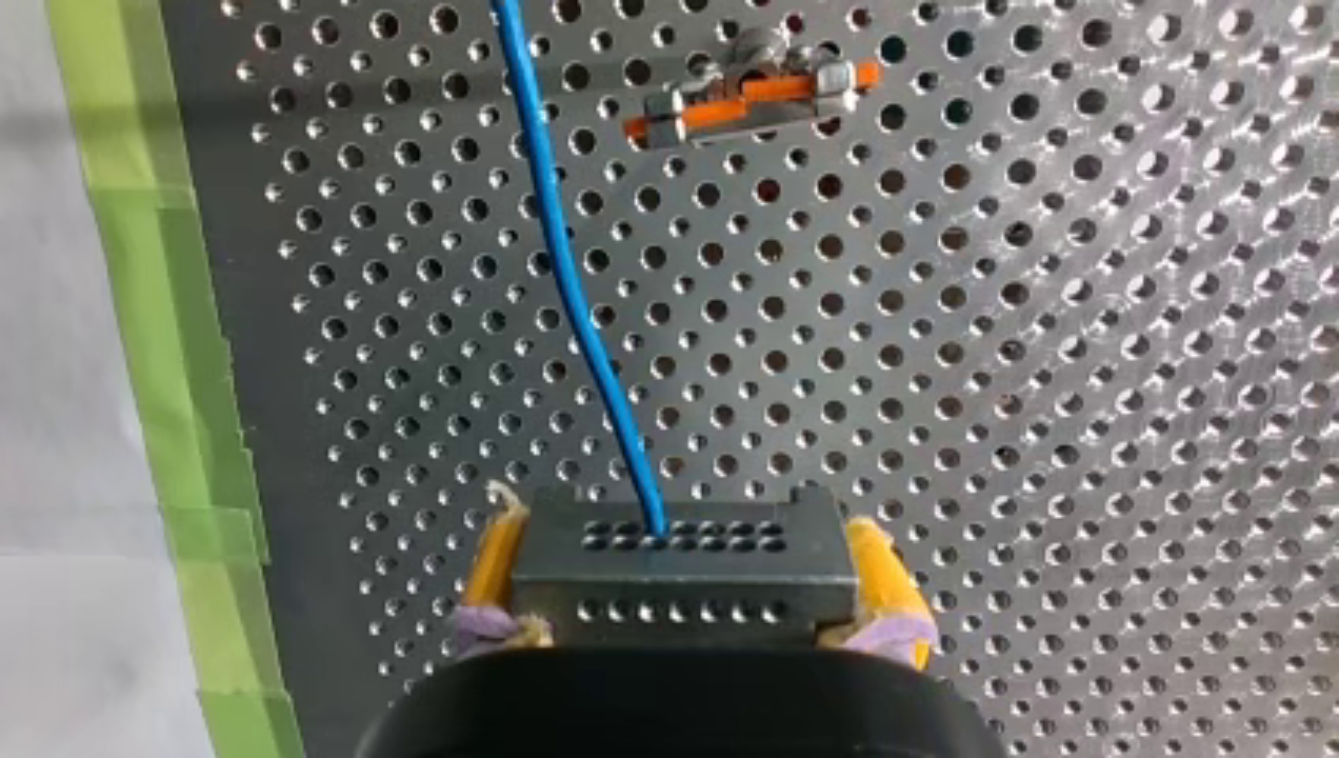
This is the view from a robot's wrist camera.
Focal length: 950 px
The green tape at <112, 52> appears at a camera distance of 32 cm.
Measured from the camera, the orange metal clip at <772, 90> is 15 cm away.
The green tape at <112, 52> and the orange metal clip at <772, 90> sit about 28 cm from each other.
